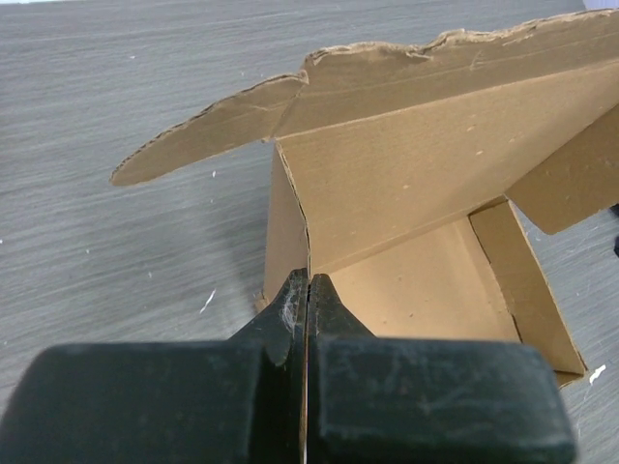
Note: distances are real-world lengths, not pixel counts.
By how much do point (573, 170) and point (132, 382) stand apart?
33.3 cm

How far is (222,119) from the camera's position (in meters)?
0.116

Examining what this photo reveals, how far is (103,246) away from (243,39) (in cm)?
26.4

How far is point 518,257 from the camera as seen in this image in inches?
14.48

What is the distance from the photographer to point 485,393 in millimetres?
32

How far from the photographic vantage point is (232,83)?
40.0 cm

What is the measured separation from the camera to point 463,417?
3.1cm

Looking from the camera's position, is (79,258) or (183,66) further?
(183,66)

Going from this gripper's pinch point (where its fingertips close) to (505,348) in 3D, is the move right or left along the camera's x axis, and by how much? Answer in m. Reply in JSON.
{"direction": "right", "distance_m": 0.020}

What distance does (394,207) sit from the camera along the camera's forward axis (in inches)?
10.45

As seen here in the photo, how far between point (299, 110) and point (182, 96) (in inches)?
11.90

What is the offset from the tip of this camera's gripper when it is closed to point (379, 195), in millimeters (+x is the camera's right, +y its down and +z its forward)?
(45, -40, 83)

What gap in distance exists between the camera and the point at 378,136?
0.538 feet

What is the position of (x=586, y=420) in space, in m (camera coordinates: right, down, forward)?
(0.310, 0.209, 0.419)

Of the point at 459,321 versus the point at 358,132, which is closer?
the point at 358,132

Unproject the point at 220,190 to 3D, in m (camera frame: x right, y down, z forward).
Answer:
(-0.088, -0.042, 0.370)

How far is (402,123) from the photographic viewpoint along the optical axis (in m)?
0.161

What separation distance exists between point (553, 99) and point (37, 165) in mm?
394

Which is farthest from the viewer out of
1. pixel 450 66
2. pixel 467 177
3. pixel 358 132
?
pixel 467 177

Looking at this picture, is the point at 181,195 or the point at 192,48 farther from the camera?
the point at 192,48

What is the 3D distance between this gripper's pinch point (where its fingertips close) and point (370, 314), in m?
0.233

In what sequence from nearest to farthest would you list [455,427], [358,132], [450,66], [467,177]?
[455,427], [450,66], [358,132], [467,177]

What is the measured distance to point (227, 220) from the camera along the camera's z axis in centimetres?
36.5

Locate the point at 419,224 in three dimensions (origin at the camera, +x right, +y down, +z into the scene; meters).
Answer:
(0.100, -0.008, 0.346)

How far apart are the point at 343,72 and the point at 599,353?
508 millimetres

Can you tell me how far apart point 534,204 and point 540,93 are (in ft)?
0.532

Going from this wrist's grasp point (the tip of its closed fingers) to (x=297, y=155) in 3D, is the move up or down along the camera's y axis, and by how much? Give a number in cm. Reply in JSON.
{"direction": "up", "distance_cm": 4.9}
